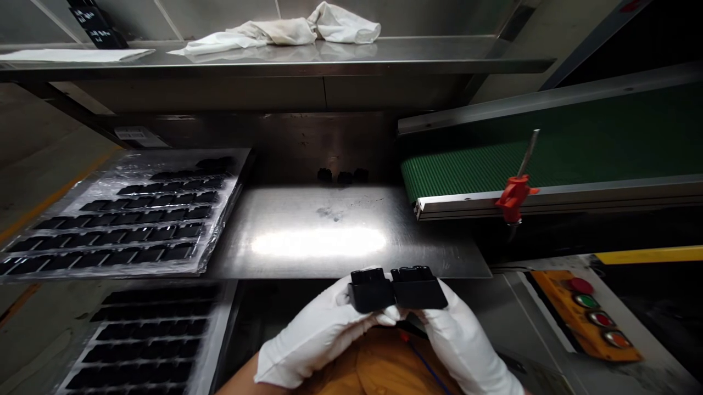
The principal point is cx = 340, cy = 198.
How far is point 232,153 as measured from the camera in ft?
2.022

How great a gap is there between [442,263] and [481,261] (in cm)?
11.1

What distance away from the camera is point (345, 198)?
1.913 ft

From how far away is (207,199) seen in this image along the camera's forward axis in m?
0.491

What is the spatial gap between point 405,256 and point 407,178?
0.275 meters

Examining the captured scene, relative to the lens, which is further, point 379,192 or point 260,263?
point 379,192

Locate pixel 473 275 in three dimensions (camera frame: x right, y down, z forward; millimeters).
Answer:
(338, 262, 446)

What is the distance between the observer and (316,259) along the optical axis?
1.490 ft

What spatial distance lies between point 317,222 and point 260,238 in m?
0.172

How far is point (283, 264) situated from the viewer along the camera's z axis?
1.478ft

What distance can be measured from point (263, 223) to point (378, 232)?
0.348 meters

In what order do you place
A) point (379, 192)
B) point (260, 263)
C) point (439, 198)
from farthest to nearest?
point (379, 192), point (260, 263), point (439, 198)

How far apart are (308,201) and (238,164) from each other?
0.296 metres

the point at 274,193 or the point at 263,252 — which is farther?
the point at 274,193

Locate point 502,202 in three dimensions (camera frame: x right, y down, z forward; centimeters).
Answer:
(24.2, 0.7, 26.2)

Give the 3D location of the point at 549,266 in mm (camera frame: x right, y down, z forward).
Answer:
(590, 257, 494)

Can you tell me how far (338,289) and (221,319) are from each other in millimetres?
723

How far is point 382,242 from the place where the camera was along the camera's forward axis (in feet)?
1.584

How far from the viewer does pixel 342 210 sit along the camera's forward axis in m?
0.553

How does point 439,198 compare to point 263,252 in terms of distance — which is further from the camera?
point 263,252

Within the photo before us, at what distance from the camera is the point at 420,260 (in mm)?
451

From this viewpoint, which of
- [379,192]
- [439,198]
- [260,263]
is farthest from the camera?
[379,192]

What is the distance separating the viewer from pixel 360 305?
18.8 cm
